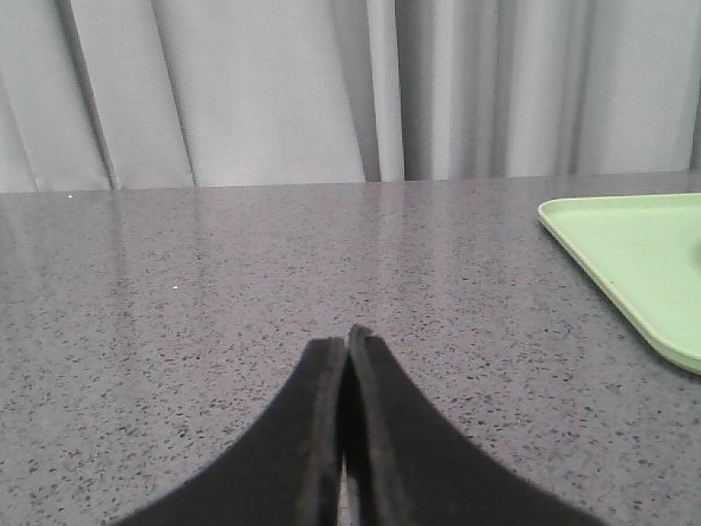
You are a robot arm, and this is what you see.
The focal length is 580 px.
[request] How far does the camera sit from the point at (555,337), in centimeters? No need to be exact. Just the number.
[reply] 32
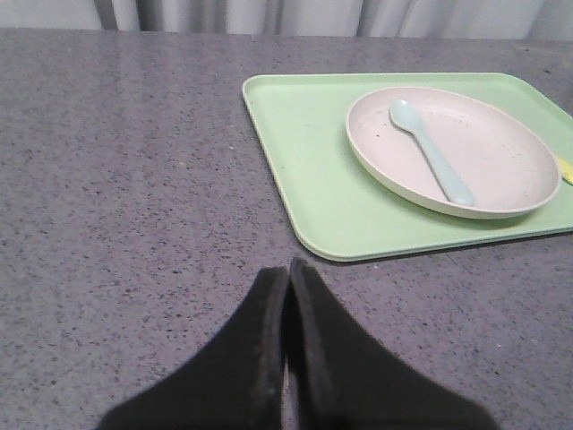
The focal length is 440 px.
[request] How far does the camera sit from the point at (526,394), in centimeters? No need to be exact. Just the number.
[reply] 27
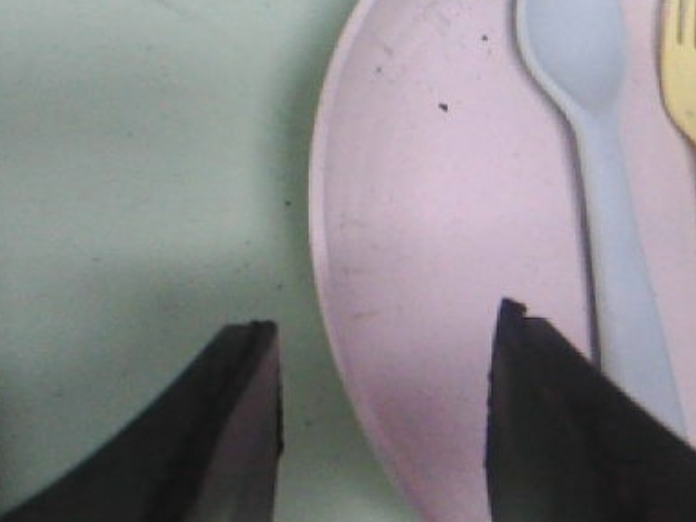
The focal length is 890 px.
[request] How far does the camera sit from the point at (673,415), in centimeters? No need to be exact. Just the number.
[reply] 22
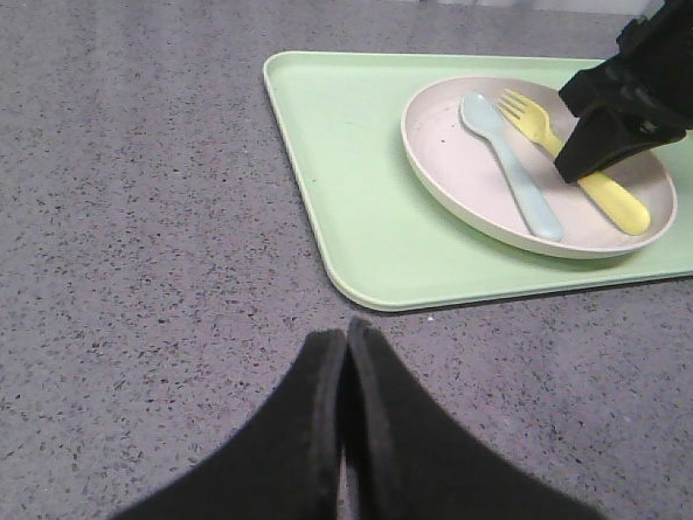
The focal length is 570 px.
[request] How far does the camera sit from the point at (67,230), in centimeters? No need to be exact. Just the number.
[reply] 32
